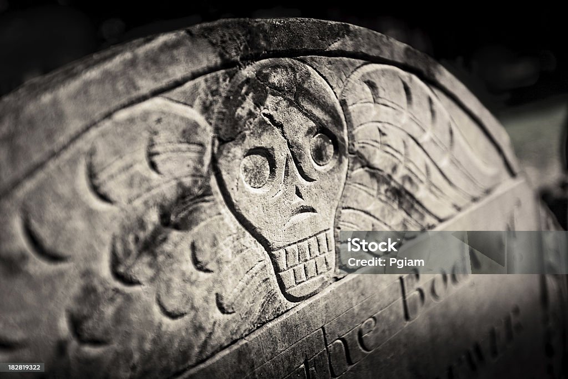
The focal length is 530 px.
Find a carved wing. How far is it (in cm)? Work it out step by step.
Location: (409, 154)
Endpoints: (360, 67), (446, 218)
Size in pixels = sqrt((446 - 360)^2 + (218 - 67)^2) = 174 px
Physical size ≈ 14.0 cm
Distance = focal length * physical size / size in pixels = 530 * 14.0 / 174 = 42.6 cm
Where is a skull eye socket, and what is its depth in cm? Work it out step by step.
Location: (256, 168)
Endpoints: (254, 188), (258, 148)
Size in pixels = sqrt((258 - 254)^2 + (188 - 148)^2) = 40 px
Physical size ≈ 2.5 cm
Distance = focal length * physical size / size in pixels = 530 * 2.5 / 40 = 33.1 cm
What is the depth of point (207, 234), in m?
0.31
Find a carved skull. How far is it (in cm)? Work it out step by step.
Location: (285, 167)
Endpoints: (268, 60), (304, 297)
Size in pixels = sqrt((304 - 268)^2 + (297 - 60)^2) = 240 px
Physical size ≈ 15.8 cm
Distance = focal length * physical size / size in pixels = 530 * 15.8 / 240 = 34.9 cm
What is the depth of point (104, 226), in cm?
27.2
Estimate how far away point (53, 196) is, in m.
0.26
